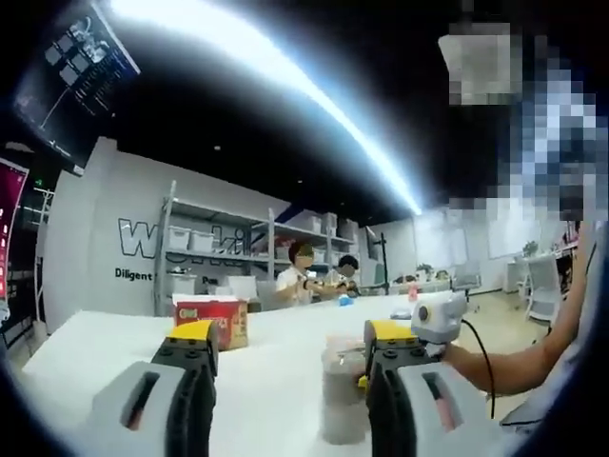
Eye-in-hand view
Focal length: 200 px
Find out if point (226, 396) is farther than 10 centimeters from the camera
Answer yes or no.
yes
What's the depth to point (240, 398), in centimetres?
The depth is 21.7 centimeters.
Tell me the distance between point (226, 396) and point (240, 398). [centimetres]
It's about 2.3 centimeters.
